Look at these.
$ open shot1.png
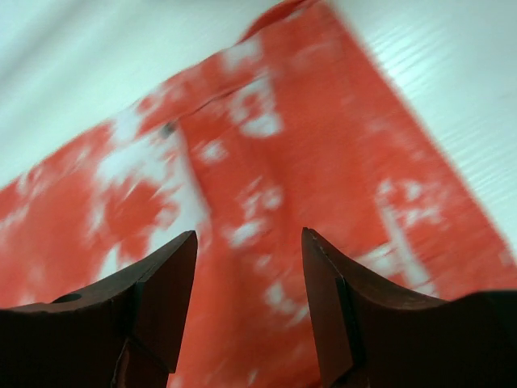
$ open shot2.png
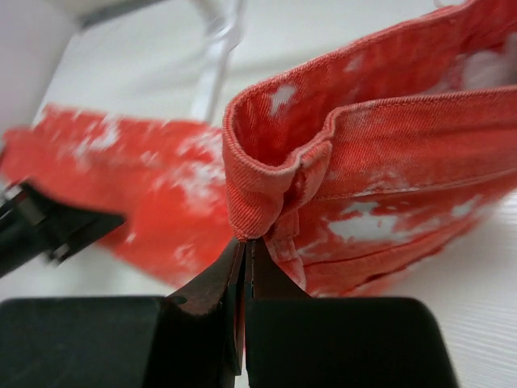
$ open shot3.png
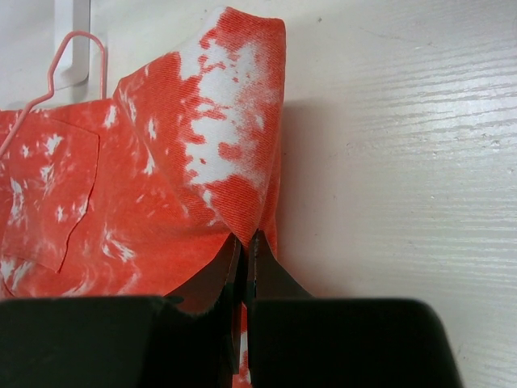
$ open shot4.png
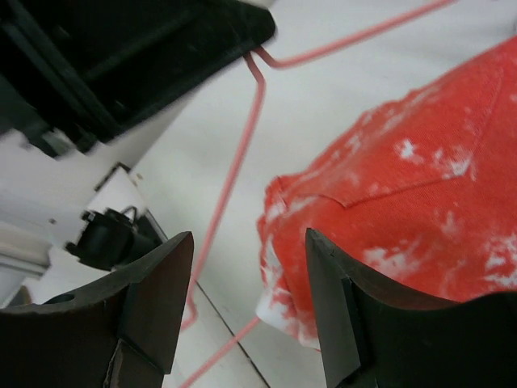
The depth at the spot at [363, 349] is 0.069 m.
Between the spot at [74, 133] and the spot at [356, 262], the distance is 0.113 m.
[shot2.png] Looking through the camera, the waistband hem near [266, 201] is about 0.120 m away.
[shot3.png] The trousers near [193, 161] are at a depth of 0.133 m.
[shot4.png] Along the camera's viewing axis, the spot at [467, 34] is 0.436 m out.
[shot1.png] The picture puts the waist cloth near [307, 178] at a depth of 0.182 m.
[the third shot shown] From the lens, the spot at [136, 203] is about 0.212 m away.
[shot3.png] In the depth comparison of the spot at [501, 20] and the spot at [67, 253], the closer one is the spot at [501, 20].
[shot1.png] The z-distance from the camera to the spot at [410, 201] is 0.170 m.
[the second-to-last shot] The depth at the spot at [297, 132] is 0.207 m.
